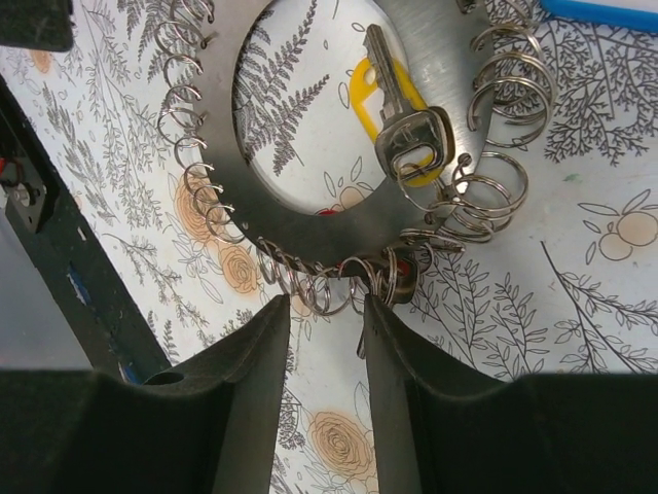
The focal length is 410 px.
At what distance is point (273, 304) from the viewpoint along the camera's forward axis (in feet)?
0.425

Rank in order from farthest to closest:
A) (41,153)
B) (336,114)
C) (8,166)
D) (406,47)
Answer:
(8,166)
(41,153)
(336,114)
(406,47)

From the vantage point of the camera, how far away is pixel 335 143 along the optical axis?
0.532 ft

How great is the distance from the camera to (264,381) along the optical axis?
0.307 ft

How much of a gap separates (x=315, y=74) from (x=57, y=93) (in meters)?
0.217

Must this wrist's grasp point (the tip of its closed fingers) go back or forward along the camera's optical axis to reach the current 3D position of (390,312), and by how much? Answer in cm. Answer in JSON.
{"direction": "back", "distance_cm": 2.8}

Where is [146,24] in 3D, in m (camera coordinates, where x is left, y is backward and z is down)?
(0.094, -0.205, -0.117)

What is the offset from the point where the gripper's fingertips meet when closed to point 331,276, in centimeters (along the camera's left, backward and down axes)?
(-0.2, -2.4, -0.8)

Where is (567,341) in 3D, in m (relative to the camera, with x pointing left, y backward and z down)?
(-0.079, -0.133, 0.030)

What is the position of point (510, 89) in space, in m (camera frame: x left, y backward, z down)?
(-0.056, -0.123, -0.050)

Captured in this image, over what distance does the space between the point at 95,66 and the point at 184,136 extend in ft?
0.284

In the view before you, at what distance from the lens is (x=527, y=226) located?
131 mm

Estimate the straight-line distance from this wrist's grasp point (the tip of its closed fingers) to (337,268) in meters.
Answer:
0.025

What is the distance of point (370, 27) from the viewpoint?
0.447 ft

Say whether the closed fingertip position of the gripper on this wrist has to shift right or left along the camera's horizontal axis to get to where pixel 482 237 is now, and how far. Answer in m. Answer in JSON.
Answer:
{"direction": "right", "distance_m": 0.054}

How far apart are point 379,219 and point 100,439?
0.128 m

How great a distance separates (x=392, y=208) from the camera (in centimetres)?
14.9

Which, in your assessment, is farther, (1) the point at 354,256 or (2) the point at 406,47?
(1) the point at 354,256

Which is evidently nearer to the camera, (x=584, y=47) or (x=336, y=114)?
(x=584, y=47)

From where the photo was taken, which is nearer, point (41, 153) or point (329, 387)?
point (329, 387)

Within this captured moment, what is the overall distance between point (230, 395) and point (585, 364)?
12.2cm

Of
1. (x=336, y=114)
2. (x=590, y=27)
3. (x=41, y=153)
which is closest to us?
(x=590, y=27)

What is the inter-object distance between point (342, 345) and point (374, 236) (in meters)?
0.060

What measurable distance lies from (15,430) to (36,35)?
63 mm

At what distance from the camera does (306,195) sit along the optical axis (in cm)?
17.7

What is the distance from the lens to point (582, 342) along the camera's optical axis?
0.428ft

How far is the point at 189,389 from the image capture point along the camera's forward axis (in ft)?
0.206
